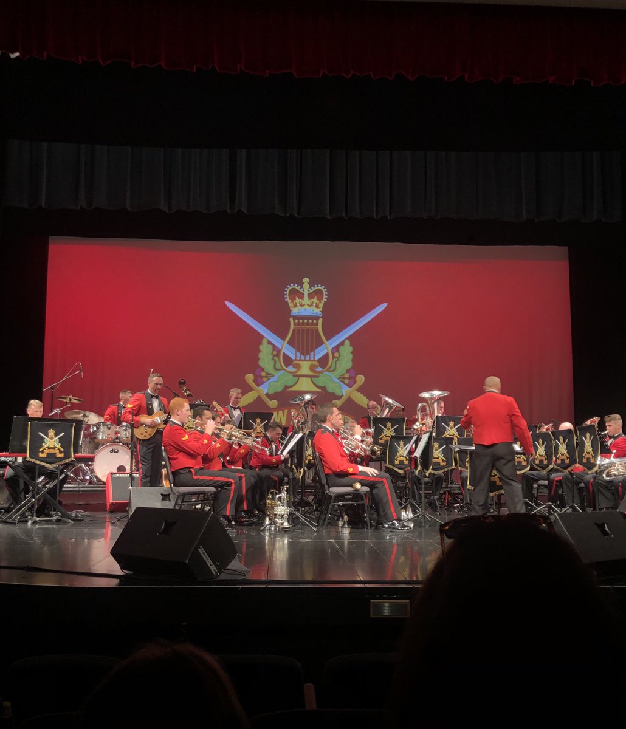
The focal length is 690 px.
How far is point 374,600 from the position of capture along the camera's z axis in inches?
141

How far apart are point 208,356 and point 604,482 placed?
22.4 feet

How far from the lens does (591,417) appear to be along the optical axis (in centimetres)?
1256

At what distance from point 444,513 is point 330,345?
12.2 feet

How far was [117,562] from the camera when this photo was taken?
425 centimetres

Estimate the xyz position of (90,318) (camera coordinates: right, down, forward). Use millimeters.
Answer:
(-3977, -821, 12312)

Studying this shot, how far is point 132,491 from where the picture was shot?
7.37m

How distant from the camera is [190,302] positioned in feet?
41.0

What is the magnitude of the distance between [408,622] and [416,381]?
38.2ft

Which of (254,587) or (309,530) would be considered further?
(309,530)

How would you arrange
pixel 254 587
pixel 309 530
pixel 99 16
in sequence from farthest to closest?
pixel 309 530 → pixel 99 16 → pixel 254 587

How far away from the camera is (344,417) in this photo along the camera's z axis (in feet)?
33.0

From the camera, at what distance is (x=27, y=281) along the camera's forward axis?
12.3 m

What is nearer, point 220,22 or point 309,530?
point 220,22

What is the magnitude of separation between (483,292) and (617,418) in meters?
4.00

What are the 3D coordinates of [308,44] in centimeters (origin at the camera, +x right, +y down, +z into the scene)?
(-4, -291, 625)

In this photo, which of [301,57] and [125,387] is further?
[125,387]

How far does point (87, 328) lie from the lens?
12.3 metres

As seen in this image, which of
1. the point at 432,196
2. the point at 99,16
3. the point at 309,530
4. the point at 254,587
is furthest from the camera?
the point at 432,196

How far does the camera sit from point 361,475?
8031 millimetres

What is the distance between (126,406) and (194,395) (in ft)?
8.58

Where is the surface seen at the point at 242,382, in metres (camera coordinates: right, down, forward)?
(-1.27, 0.32, 12.34)

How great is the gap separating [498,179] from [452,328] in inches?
109
